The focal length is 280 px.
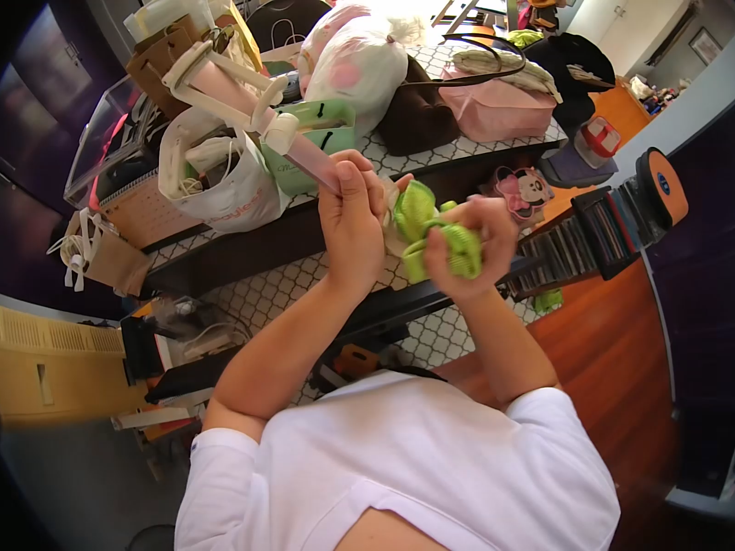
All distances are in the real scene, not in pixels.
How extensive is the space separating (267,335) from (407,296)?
23.6 centimetres

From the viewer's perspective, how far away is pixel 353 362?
60.1 centimetres

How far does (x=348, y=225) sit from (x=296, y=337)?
11.9 cm

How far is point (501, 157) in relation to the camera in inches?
29.60

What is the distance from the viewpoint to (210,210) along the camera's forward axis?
1.232 ft

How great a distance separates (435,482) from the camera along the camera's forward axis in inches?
6.60

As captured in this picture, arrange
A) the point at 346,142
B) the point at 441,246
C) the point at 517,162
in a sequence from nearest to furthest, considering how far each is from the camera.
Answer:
the point at 441,246
the point at 346,142
the point at 517,162

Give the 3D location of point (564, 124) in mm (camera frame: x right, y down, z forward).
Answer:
(716, -557, 739)

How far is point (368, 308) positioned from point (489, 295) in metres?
0.203

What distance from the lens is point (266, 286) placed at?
868 mm

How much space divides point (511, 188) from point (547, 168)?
222 millimetres

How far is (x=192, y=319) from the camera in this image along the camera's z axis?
0.675 metres

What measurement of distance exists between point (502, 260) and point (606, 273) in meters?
0.441

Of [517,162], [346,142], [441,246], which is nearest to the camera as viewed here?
[441,246]

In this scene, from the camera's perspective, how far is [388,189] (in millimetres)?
264

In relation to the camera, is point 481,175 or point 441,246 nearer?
point 441,246

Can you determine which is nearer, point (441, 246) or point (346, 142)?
point (441, 246)

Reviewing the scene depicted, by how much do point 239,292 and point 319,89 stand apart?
26.73 inches

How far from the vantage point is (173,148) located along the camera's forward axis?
13.33 inches

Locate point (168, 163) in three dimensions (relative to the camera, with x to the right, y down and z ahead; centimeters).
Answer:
(-30.9, -16.5, 32.6)

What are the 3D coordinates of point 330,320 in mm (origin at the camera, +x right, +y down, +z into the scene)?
(-36, 43, 264)

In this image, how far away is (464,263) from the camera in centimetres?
21.8
